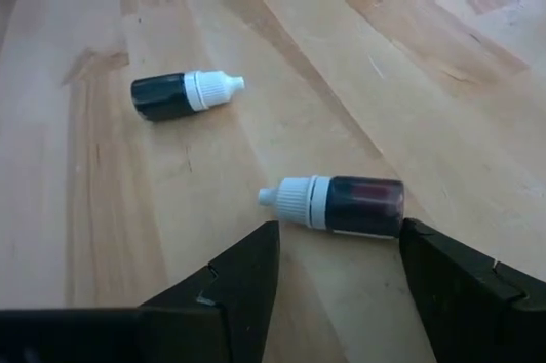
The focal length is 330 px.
| TCP correction for the white cap at 210,86 | left: 4 centimetres, then up: 5 centimetres |
| gripper move toward the small vial at 341,204 | left: 0 centimetres, then up: 2 centimetres, then back: 3 centimetres |
| depth reading for the white cap at 210,86 | 10 centimetres |
